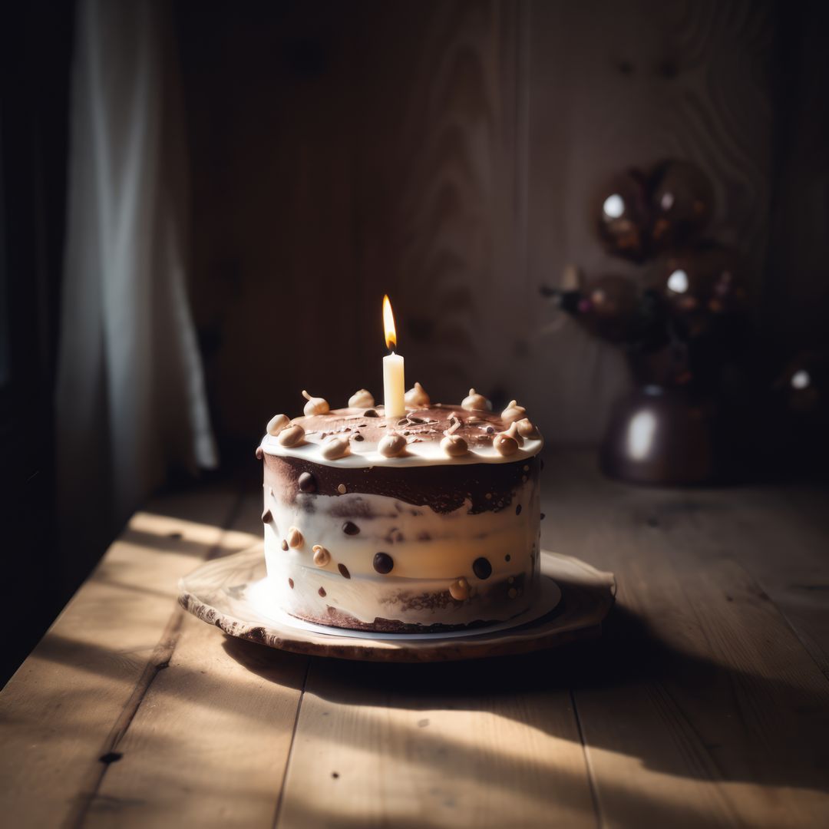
Report the depth value at the round wooden platter. Use metres. Answer in a sentence.
As far as I can tell, the round wooden platter is 0.79m from the camera.
How far do you reckon the dark vase @ (662, 437) is from the round wooden platter @ (540, 633)? Use metres. Answer in a sentence.
The distance from the dark vase @ (662, 437) to the round wooden platter @ (540, 633) is 0.56m.
Estimate the camera's range to the dark vase. Use metres. Answer in a sentence.
The distance between the lens and the dark vase is 1.32m.
Distance, the lit candle @ (392, 368) to the spot at pixel (541, 360)? Use metres. Answer in a sentence.
The vector from the lit candle @ (392, 368) to the spot at pixel (541, 360) has a length of 0.69m.
Estimate the distance that separates the spot at pixel (81, 504) and the layered cake @ (403, 515). Use metres. Answer in a sentence.
The straight-line distance between the spot at pixel (81, 504) and the layered cake @ (403, 515) is 0.52m.
Along the viewing direction, how far away is the lit candle @ (392, 368)? Use metres. Answer in a sentence.
Measured from the camera, the lit candle @ (392, 368) is 0.84m away.
Which sits closer to the camera, the layered cake @ (403, 515) or the spot at pixel (65, 558), in this frame? Answer in a sentence.
Comparing how far the layered cake @ (403, 515) and the spot at pixel (65, 558) are from the camera, the nearer is the layered cake @ (403, 515).
